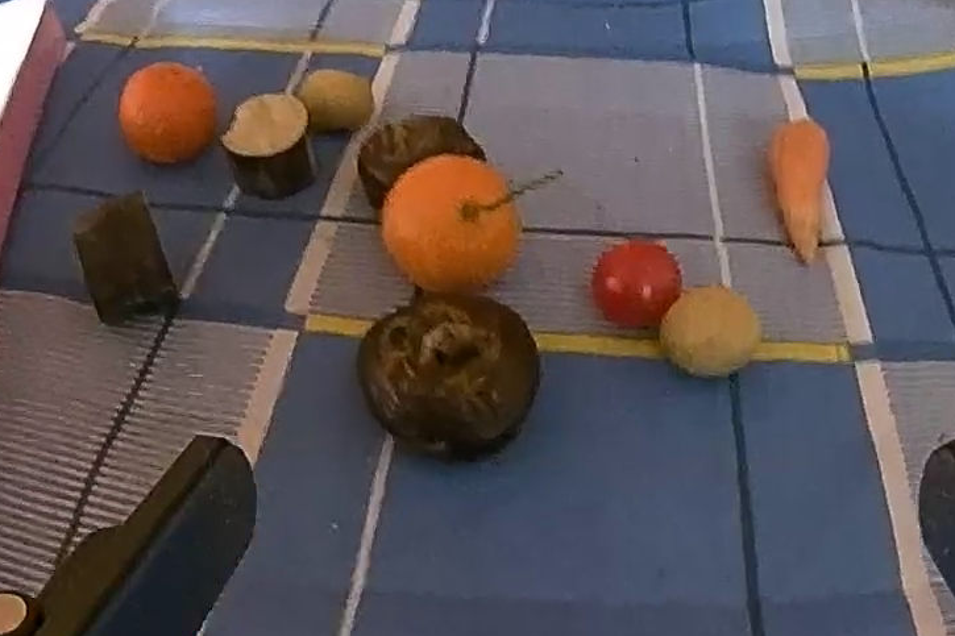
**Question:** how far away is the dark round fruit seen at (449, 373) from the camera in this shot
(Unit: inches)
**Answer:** 7.7 inches

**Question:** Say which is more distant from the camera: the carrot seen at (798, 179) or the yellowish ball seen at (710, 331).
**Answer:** The carrot

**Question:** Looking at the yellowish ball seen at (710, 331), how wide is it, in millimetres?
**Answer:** 28 millimetres

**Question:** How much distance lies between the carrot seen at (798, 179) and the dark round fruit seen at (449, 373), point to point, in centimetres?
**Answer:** 14.3 centimetres

